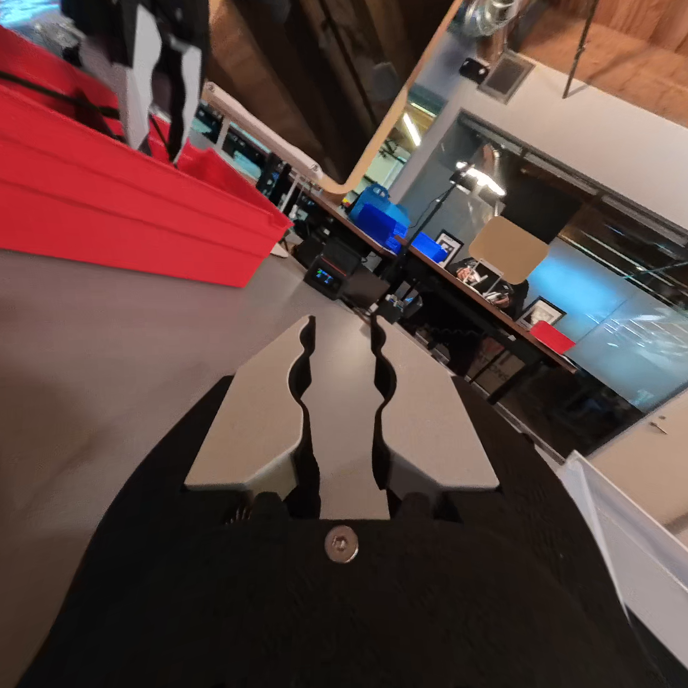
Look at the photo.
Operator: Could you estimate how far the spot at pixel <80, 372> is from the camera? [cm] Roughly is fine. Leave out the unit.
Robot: 17
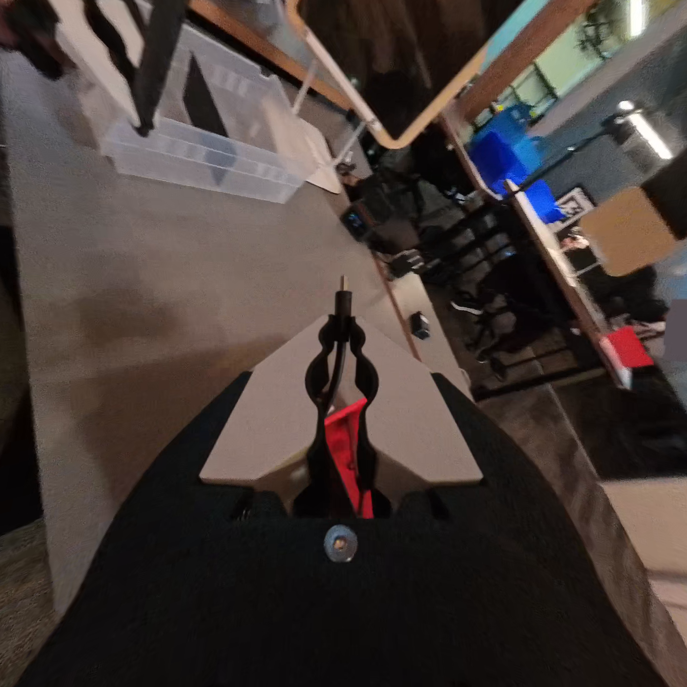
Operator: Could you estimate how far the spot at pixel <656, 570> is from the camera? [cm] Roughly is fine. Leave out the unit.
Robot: 295
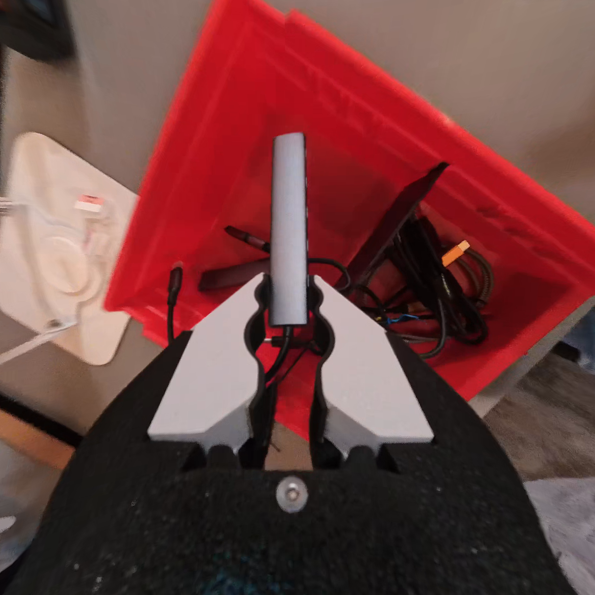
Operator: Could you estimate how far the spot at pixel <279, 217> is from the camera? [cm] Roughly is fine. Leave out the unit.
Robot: 15
